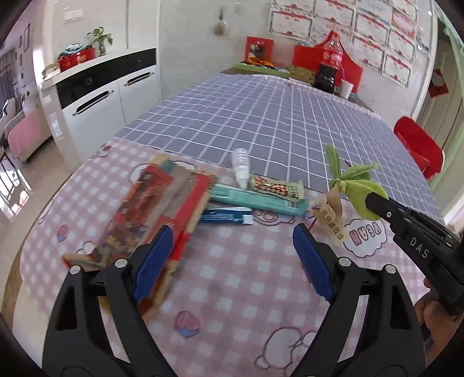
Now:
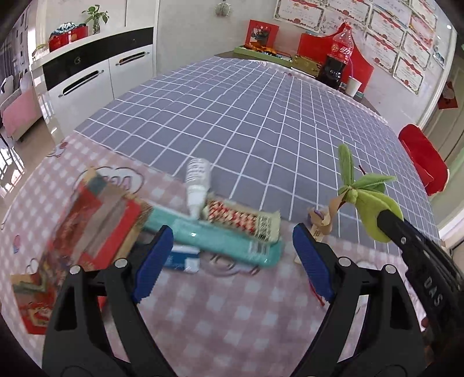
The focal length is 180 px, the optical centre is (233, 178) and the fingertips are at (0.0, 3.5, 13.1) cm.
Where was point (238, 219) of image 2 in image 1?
[274, 187]
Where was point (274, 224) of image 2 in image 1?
[299, 188]
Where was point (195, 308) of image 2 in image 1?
[254, 250]
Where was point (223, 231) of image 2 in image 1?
[265, 195]
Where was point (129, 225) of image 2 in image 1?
[201, 191]
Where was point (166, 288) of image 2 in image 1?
[230, 239]
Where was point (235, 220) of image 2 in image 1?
[272, 187]
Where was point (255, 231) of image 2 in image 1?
[287, 193]
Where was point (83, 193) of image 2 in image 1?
[156, 172]
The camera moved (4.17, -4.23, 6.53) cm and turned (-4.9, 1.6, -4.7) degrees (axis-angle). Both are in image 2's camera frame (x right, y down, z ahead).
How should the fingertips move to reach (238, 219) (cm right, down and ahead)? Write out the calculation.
Match in image 1: (274, 187)
Lens distortion: small
With the camera's turn undone = (274, 187) rotated by (4.9, -1.6, 4.7) degrees = (268, 175)
Shift in y = 175 - 219 = -44 px
Pixels from centre = 175 - 178 = -3 px
Depth = (focal length · move down - pixels from centre · move ahead) / shift = (180 · (-4.23) - (-3) · 6.53) / (-44) = (-761.4 - (-19.59)) / (-44) = -741.81 / (-44) = 16.9 cm
Right of the camera = (x - centre x) · depth / focal length = (238 - 233) · 16.9 / 180 = 0.5 cm
Down from the camera = (y - centre y) · depth / focal length = (219 - 178) · 16.9 / 180 = 3.8 cm
Offset = (right, down, depth) - fingertips = (0.5, 3.8, 16.9) - (0.0, 3.5, 13.1) = (0.5, 0.3, 3.8) cm
If I closed now, would that point be between the fingertips? no
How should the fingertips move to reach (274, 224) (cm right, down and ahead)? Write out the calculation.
Match in image 1: (299, 188)
Lens distortion: small
With the camera's turn undone = (299, 188) rotated by (4.9, -1.6, 4.7) degrees = (293, 178)
Shift in y = 178 - 224 = -46 px
Pixels from centre = 178 - 178 = 0 px
Depth = (focal length · move down - pixels from centre · move ahead) / shift = (180 · (-4.23) - 0 · 6.53) / (-46) = (-761.4 - 0) / (-46) = -761.4 / (-46) = 16.6 cm
Right of the camera ≈ 3.9 cm
Down from the camera ≈ 4.3 cm
Offset = (right, down, depth) - fingertips = (3.9, 4.3, 16.6) - (0.0, 3.5, 13.1) = (3.9, 0.8, 3.5) cm
If I closed now, would that point be between the fingertips? no
